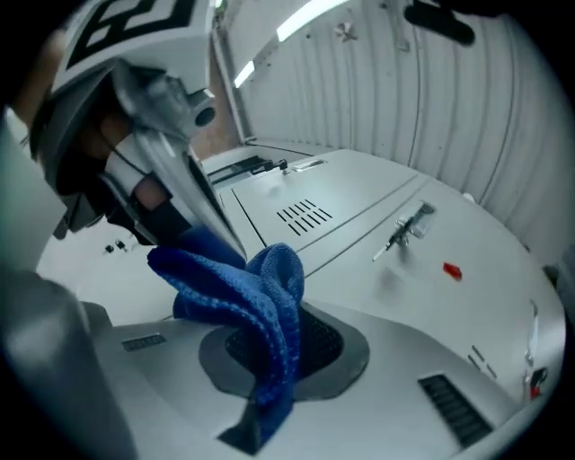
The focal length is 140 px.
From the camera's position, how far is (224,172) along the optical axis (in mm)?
3338

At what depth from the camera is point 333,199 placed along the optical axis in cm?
22.0

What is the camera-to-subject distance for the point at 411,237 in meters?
0.14

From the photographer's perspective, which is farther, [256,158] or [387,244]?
[256,158]

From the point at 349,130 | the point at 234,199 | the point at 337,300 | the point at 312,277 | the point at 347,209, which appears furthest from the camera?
the point at 349,130

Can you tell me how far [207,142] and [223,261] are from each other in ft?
15.74

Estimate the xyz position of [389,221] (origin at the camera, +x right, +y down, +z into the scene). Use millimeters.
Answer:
(144, -11, 167)

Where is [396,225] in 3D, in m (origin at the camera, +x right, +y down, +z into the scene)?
(0.150, -0.004, 0.159)

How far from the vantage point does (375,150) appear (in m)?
1.22

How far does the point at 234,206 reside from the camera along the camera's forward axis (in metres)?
0.25

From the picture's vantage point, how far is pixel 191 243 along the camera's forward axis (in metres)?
0.06

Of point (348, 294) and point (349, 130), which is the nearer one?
point (348, 294)

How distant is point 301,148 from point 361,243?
2.43 m

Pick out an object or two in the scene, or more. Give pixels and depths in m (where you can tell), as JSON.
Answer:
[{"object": "cloth", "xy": [235, 279]}, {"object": "locker door", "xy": [367, 277], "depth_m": 0.120}]

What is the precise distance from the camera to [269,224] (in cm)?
19.8

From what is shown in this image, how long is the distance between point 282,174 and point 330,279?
0.29 m

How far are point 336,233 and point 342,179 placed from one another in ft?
0.54

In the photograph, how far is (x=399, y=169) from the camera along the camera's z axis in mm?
292
